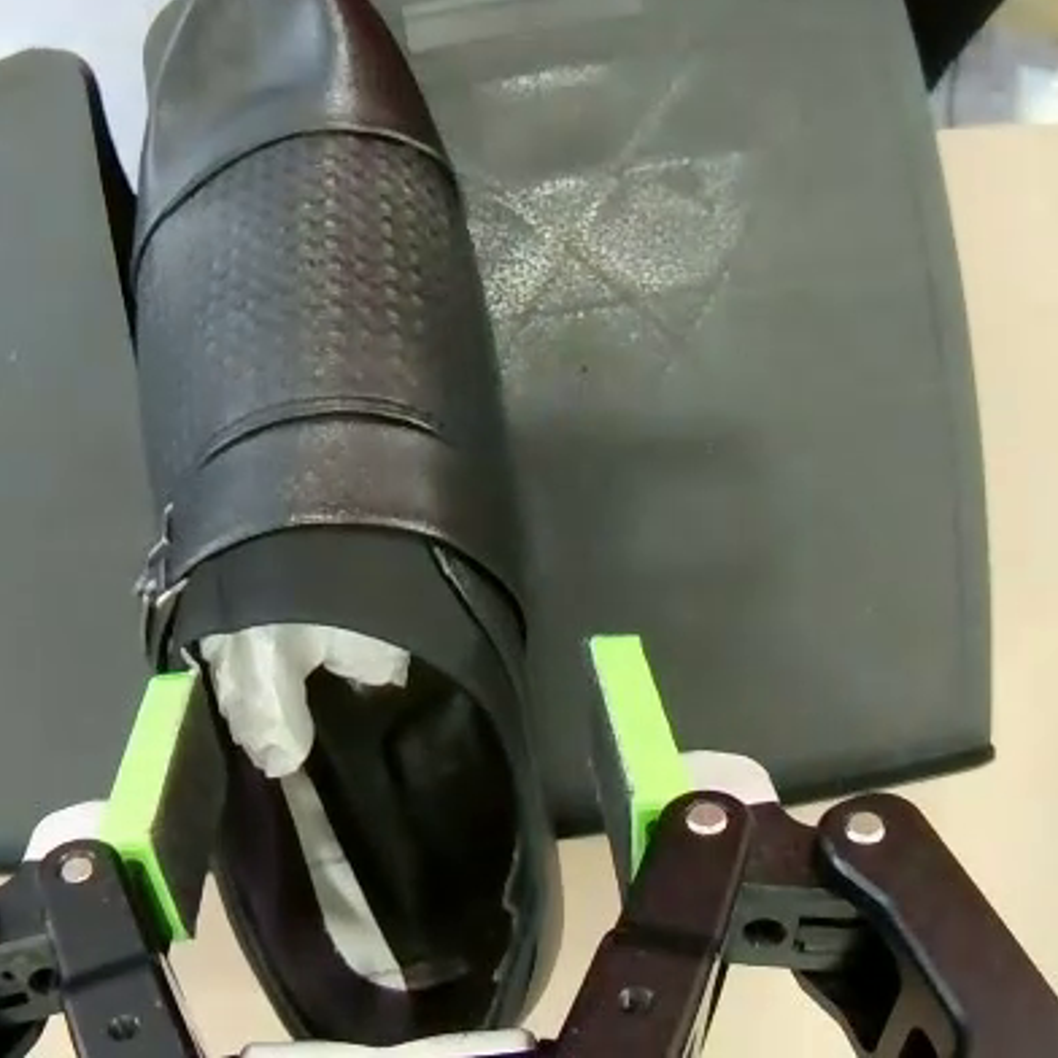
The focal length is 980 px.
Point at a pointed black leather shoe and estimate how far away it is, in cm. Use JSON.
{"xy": [330, 465], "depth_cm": 17.0}
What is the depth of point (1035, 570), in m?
0.291
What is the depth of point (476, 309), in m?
0.208
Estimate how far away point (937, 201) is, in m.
0.226
